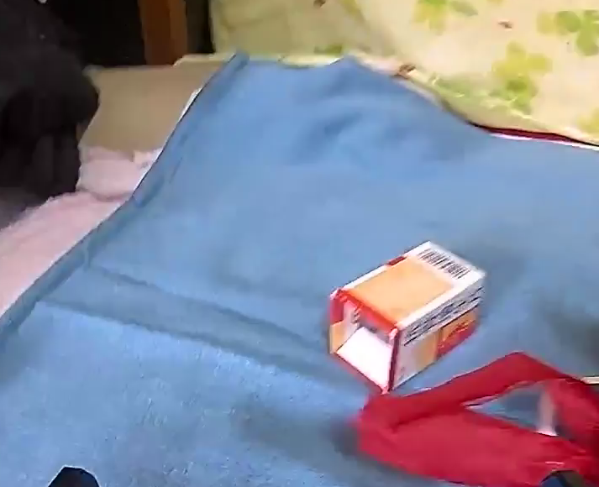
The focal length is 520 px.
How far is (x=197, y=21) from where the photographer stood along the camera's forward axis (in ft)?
3.231

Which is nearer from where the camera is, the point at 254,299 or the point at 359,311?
the point at 359,311

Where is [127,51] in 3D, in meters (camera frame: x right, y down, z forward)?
(-0.339, -0.392, 0.942)

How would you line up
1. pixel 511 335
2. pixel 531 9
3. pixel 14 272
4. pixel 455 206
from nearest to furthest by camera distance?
pixel 511 335 → pixel 14 272 → pixel 455 206 → pixel 531 9

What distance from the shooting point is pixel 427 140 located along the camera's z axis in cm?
57.3

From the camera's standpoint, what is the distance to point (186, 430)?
223 millimetres

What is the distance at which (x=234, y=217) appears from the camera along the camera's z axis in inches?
16.97

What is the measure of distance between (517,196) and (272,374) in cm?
35.4

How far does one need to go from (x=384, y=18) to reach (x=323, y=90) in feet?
1.098

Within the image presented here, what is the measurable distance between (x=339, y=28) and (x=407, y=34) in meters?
0.174

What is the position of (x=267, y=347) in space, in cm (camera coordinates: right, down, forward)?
(-1.8, 5.6, 27.7)

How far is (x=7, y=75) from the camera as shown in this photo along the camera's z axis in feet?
1.324

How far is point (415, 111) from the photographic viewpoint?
59.7cm

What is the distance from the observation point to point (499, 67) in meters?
0.781

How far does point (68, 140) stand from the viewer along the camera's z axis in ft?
1.811

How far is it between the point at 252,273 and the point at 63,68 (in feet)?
1.106

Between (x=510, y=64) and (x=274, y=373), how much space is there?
2.427ft

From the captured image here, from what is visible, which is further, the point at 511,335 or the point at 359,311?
the point at 511,335

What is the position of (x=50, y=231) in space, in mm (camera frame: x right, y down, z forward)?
(-220, -17, 421)

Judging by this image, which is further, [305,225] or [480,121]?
[480,121]

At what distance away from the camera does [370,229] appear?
41.1 cm

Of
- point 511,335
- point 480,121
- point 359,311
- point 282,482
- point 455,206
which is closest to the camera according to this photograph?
point 282,482

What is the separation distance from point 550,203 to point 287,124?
295mm
